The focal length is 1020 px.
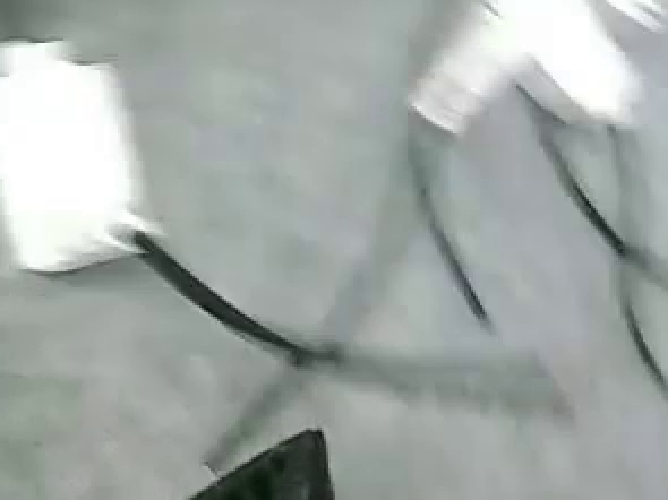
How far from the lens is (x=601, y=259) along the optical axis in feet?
1.217

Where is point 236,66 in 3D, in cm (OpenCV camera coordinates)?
(-2.8, -5.3, 30.5)

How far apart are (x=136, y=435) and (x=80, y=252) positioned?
54mm

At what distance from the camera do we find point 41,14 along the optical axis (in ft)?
0.922

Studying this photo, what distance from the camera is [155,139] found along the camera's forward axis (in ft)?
0.967

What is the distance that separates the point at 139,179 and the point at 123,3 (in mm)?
48

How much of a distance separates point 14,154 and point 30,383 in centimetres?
6.1

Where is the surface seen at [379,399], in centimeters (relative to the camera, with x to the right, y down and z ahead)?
(1.5, 4.8, 32.9)

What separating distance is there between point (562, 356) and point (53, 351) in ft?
0.585

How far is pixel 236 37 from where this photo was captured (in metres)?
0.305

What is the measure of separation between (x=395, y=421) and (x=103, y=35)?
0.483 feet

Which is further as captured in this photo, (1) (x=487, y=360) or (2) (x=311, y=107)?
(1) (x=487, y=360)

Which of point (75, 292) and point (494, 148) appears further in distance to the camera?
point (494, 148)

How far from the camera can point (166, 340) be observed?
11.69 inches

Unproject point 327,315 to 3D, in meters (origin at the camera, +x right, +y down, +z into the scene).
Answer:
(-0.002, 0.021, 0.320)

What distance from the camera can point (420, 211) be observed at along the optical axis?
0.335 meters

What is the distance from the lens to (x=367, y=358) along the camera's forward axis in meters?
0.327

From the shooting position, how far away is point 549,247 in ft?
1.182

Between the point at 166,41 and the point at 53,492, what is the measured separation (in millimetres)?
128

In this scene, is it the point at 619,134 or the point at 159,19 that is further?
the point at 619,134

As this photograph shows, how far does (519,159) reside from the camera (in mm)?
353

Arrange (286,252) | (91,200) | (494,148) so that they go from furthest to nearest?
(494,148)
(286,252)
(91,200)

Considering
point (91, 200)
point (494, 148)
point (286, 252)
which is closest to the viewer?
point (91, 200)
